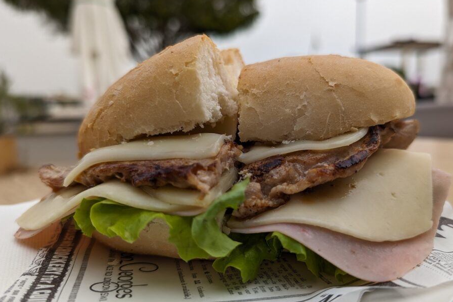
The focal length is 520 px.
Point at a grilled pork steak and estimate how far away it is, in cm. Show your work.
Position in the image: (152, 170)
Edge pixels: (40, 177), (232, 166)
Size in pixels = sqrt((232 - 40)**2 + (177 - 166)**2) = 192 px
True size ~ 7.7 cm
Depth = focal length * true size / size in pixels = 520 * 7.7 / 192 = 20.9 cm
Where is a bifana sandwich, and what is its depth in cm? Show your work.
Position in the image: (256, 174)
Edge pixels: (47, 165), (448, 177)
Size in pixels = sqrt((448 - 47)**2 + (177 - 165)**2) = 401 px
True size ~ 16.7 cm
Depth = focal length * true size / size in pixels = 520 * 16.7 / 401 = 21.7 cm
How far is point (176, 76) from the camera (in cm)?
21.6
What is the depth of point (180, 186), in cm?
20.5
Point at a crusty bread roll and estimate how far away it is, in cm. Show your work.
Position in the image: (318, 97)
Edge pixels: (239, 103), (411, 92)
Size in pixels = sqrt((411 - 239)**2 + (103 - 92)**2) = 172 px
True size ~ 7.3 cm
Depth = focal length * true size / size in pixels = 520 * 7.3 / 172 = 22.1 cm
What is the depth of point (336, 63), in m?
0.225
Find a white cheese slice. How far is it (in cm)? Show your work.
Position in the image: (124, 198)
Edge pixels: (16, 221), (231, 185)
Size in pixels = sqrt((231 - 16)**2 + (221 - 185)**2) = 218 px
True size ~ 8.8 cm
Depth = focal length * true size / size in pixels = 520 * 8.8 / 218 = 21.0 cm
